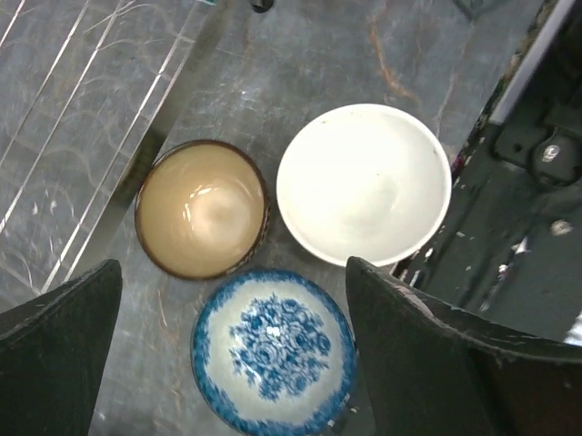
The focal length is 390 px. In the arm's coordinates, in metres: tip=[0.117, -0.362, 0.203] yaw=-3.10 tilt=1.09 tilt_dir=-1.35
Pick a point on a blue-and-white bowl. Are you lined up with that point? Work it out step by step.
Blue-and-white bowl: at (272, 345)
Spot straight below the gripper: (297, 278)
Gap right in the picture ≈ -0.031 m
Gap up in the picture ≈ -0.053 m
Picture right, in the arm's axes = (cos(yaw), sin(yaw)) = (cos(-3.10), sin(-3.10)) = (-0.999, -0.042)
Picture up, in the arm's axes = (-sin(yaw), cos(yaw)) = (0.042, -0.999)
Move = gap right × picture right + gap up × picture up = -0.031 × (-0.999, -0.042) + (-0.053) × (0.042, -0.999) = (0.029, 0.054) m
New position = tip + move = (0.117, -0.362) + (0.029, 0.054) = (0.146, -0.308) m
Distance to move = √(0.029² + 0.054²) = 0.061 m
Lined up (within 0.02 m)? 0.061 ≥ 0.02, so no
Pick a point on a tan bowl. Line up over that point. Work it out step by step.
Tan bowl: at (203, 197)
Spot straight below the gripper: (297, 278)
Gap right in the picture ≈ -0.090 m
Gap up in the picture ≈ 0.075 m
Picture right, in the arm's axes = (cos(yaw), sin(yaw)) = (cos(-3.10), sin(-3.10)) = (-0.999, -0.042)
Picture up, in the arm's axes = (-sin(yaw), cos(yaw)) = (0.042, -0.999)
Move = gap right × picture right + gap up × picture up = -0.090 × (-0.999, -0.042) + 0.075 × (0.042, -0.999) = (0.093, -0.071) m
New position = tip + move = (0.117, -0.362) + (0.093, -0.071) = (0.210, -0.433) m
Distance to move = √(0.093² + (-0.071)²) = 0.117 m
Lined up already (within 0.02 m)? 0.117 ≥ 0.02, so no
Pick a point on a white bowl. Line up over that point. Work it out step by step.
White bowl: at (363, 177)
Spot straight below the gripper: (297, 278)
Gap right in the picture ≈ 0.048 m
Gap up in the picture ≈ 0.077 m
Picture right, in the arm's axes = (cos(yaw), sin(yaw)) = (cos(-3.10), sin(-3.10)) = (-0.999, -0.042)
Picture up, in the arm's axes = (-sin(yaw), cos(yaw)) = (0.042, -0.999)
Move = gap right × picture right + gap up × picture up = 0.048 × (-0.999, -0.042) + 0.077 × (0.042, -0.999) = (-0.045, -0.079) m
New position = tip + move = (0.117, -0.362) + (-0.045, -0.079) = (0.072, -0.441) m
Distance to move = √((-0.045)² + (-0.079)²) = 0.091 m
Lined up already (within 0.02 m)? 0.091 ≥ 0.02, so no
